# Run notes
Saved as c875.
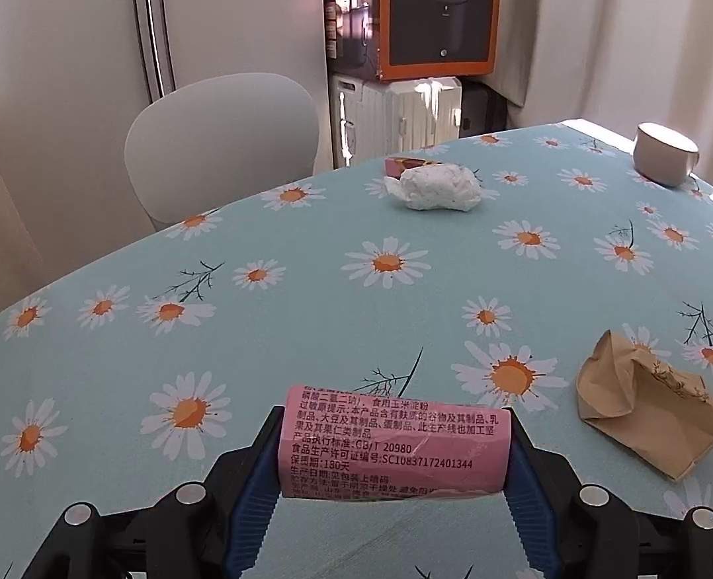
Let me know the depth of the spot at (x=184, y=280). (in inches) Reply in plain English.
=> The spot at (x=184, y=280) sits about 12.6 inches away.
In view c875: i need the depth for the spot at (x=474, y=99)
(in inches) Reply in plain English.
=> Close to 48.1 inches.
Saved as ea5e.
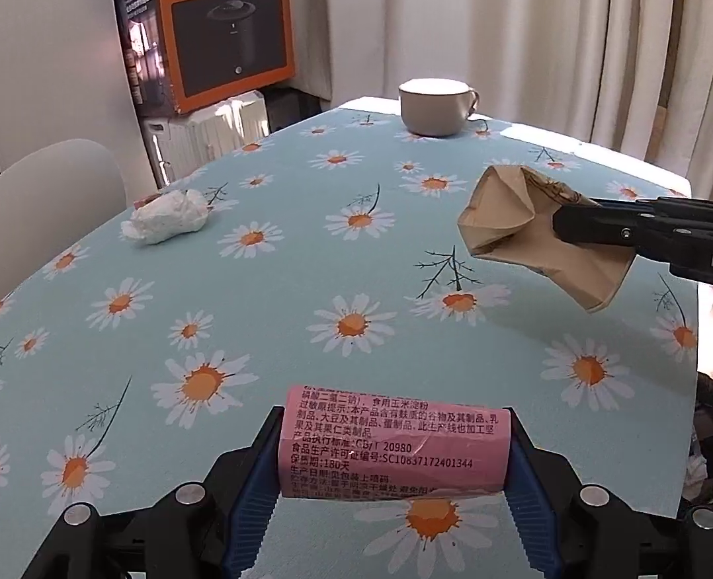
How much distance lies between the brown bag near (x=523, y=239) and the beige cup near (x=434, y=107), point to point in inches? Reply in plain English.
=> Looks like 14.9 inches.
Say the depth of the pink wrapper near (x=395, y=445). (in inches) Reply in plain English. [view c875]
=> 3.9 inches.
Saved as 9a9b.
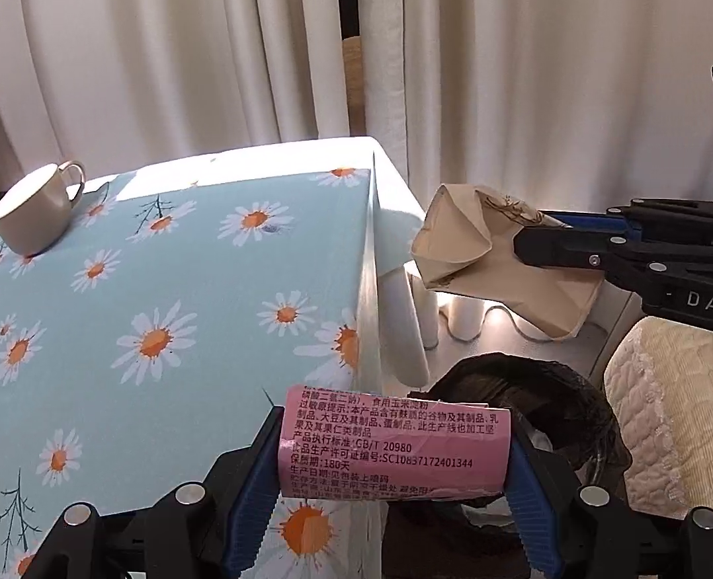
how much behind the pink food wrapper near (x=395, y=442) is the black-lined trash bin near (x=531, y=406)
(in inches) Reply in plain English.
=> by 17.0 inches
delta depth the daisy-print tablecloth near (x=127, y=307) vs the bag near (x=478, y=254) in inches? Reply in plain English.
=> My estimate is 3.9 inches.
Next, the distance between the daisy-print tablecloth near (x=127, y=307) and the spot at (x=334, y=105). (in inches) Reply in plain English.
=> Close to 22.1 inches.
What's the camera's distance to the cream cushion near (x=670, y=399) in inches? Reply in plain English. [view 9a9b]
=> About 20.6 inches.
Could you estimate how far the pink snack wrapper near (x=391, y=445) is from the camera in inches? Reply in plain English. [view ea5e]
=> It's 3.9 inches away.
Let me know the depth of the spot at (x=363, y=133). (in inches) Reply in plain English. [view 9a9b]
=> Depth: 31.1 inches.
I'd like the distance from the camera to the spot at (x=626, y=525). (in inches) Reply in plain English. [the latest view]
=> Somewhere near 2.2 inches.
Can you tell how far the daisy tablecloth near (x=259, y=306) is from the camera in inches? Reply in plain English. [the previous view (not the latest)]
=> About 11.4 inches from the camera.
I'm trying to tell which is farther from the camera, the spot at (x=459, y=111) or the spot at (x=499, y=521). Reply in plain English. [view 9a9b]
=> the spot at (x=459, y=111)
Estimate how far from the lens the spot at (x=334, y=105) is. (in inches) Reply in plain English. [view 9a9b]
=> Maybe 27.3 inches.
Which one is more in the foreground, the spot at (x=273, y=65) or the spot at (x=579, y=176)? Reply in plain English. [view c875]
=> Pretty sure it's the spot at (x=579, y=176).
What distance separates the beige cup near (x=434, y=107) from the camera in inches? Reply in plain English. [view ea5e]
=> 19.5 inches, roughly.
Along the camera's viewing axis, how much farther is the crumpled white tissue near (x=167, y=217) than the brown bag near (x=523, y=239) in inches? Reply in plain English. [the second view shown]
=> 6.6 inches behind.
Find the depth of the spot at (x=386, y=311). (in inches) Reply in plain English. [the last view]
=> It's roughly 23.2 inches from the lens.
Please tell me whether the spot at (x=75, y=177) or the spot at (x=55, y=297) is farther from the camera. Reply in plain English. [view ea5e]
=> It's the spot at (x=75, y=177).
